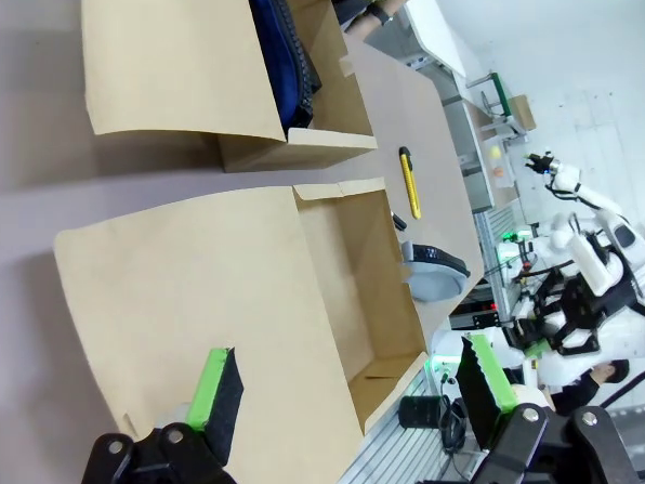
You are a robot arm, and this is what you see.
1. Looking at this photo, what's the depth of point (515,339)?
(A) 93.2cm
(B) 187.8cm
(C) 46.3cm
C
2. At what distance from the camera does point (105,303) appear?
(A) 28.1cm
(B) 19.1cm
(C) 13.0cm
B
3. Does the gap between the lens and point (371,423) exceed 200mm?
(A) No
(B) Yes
B
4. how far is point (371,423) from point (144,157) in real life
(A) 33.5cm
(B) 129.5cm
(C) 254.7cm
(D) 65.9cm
A
